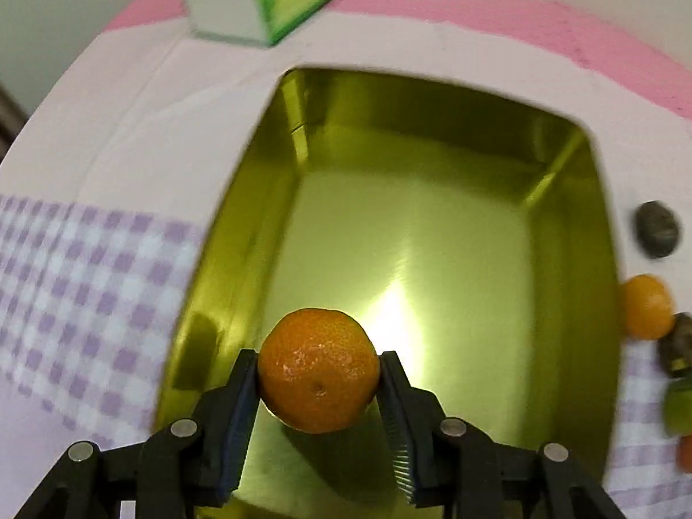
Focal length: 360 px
### Tell me the width of the big orange at (316, 362) in the real world. Tell me briefly.
3.7 cm or so.

### Depth of the big orange at (316, 362) from the viewer? Tell me briefly.
Estimated at 10.0 cm.

